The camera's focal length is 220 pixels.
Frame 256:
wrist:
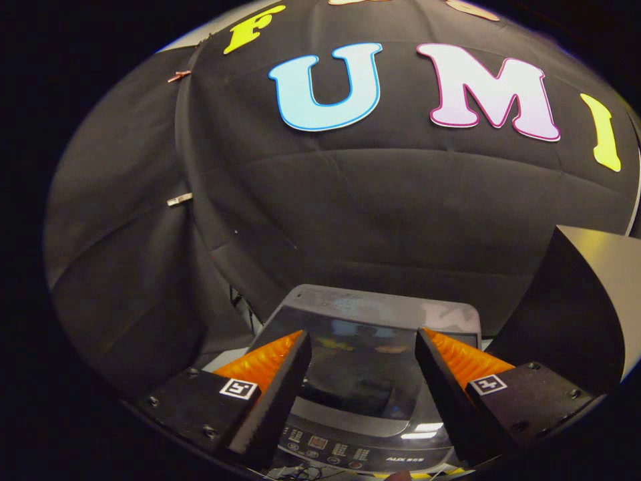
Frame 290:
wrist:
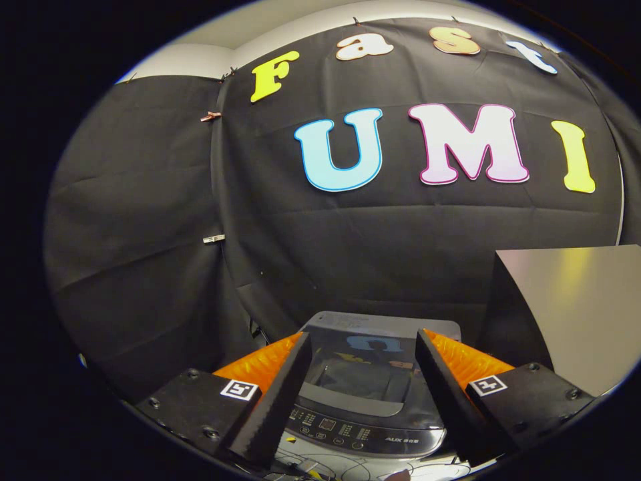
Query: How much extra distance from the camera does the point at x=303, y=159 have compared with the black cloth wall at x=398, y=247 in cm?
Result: 10.7
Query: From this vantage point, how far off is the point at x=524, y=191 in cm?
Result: 39.5
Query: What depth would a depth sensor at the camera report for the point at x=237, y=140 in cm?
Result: 93.0
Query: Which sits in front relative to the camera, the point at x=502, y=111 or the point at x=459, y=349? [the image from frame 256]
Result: point at x=459, y=349
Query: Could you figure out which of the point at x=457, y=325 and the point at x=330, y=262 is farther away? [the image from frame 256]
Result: point at x=330, y=262
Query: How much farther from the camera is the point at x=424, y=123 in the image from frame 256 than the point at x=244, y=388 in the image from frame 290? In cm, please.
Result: 29.7
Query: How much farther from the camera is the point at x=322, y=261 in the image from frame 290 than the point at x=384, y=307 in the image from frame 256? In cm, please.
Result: 42.5
